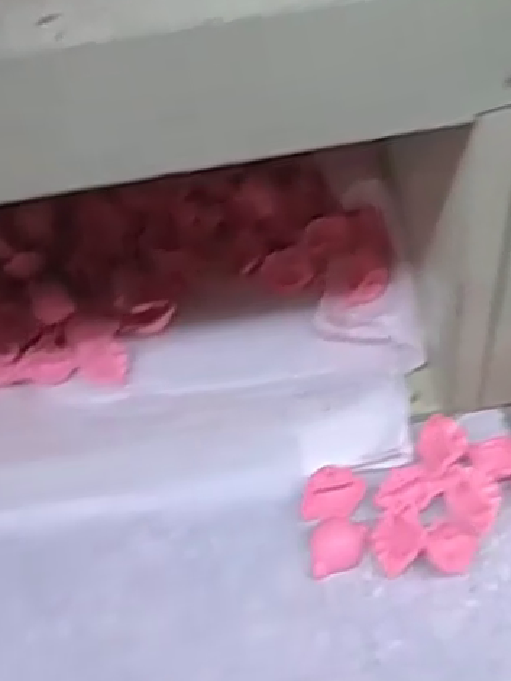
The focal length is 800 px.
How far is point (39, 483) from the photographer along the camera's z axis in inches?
18.59

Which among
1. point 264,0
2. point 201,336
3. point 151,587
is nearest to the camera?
point 264,0

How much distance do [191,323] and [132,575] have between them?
0.506ft

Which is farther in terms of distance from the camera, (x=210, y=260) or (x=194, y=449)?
(x=210, y=260)

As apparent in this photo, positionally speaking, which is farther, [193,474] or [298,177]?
[298,177]

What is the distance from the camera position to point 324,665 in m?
0.407

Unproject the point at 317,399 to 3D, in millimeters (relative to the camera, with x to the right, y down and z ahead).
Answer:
(37, 34, 474)

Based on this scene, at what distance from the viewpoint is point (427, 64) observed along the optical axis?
27.7 centimetres

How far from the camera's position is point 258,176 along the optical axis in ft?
1.828

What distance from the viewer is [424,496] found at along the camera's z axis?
446 millimetres

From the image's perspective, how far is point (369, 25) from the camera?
26.3 cm

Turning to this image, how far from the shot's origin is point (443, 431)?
0.459 metres

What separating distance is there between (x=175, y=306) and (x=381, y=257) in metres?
0.135

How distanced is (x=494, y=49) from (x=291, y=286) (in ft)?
0.846

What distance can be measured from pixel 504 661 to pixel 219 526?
162 millimetres

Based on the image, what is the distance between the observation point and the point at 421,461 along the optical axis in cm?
45.7

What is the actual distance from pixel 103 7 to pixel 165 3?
0.069ft

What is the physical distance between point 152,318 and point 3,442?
114 millimetres

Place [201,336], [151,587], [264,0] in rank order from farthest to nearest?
1. [201,336]
2. [151,587]
3. [264,0]

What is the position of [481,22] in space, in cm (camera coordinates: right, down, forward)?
(7.8, -11.0, 26.9)

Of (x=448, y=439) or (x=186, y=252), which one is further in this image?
(x=186, y=252)

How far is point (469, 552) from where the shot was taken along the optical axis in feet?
1.418

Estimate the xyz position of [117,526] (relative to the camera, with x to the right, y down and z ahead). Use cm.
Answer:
(-7.6, 10.3, 45.9)
